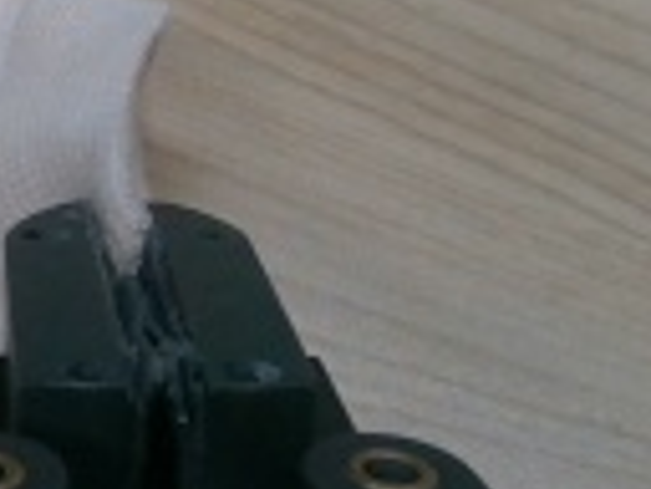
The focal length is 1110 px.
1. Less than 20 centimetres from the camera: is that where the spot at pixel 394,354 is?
yep
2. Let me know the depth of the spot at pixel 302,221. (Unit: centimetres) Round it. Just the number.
15
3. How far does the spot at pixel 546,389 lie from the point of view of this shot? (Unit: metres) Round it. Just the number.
0.14
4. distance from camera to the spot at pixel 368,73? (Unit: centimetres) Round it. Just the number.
16
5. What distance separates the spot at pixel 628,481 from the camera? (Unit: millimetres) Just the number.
139
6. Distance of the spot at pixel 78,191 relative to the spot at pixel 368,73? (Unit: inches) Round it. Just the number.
2
